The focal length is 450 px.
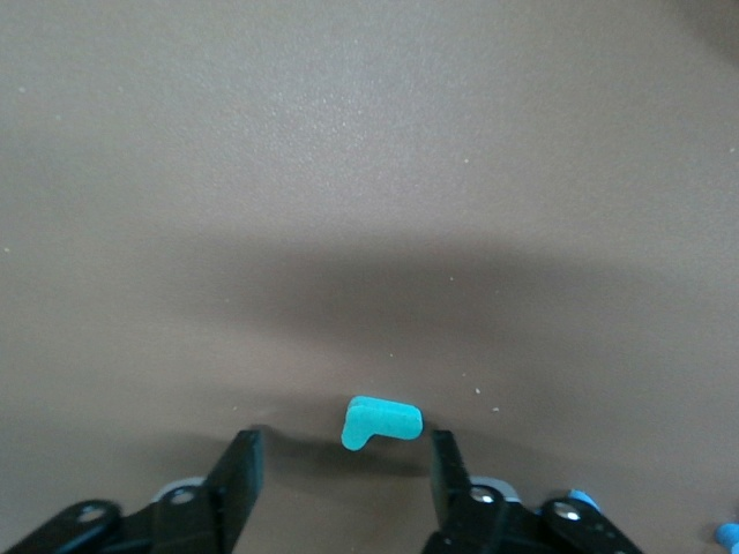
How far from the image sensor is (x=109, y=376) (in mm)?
156

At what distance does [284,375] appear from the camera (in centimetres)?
15.4

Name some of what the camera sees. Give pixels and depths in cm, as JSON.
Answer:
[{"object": "teal hooked letter", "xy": [381, 421], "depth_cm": 14.9}]

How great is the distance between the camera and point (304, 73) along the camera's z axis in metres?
0.136

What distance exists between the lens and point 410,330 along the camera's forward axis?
0.151 metres

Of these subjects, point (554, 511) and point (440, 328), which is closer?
point (554, 511)

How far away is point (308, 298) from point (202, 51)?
3.28 inches

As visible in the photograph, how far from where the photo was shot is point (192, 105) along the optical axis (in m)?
0.139

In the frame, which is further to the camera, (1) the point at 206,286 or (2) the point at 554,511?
(1) the point at 206,286

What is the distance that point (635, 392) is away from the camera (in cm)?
15.3

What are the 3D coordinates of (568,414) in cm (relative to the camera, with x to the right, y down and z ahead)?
(6.8, 4.6, 15.5)

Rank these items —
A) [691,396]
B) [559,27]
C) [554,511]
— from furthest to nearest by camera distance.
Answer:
[691,396] → [559,27] → [554,511]

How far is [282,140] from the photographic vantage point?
14.0 centimetres

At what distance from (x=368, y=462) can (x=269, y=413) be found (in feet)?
0.129

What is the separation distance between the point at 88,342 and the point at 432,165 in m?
0.132

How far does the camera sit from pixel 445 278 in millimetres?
147

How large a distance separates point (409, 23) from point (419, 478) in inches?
5.94

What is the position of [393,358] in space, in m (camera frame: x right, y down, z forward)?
(0.007, 0.026, 0.152)
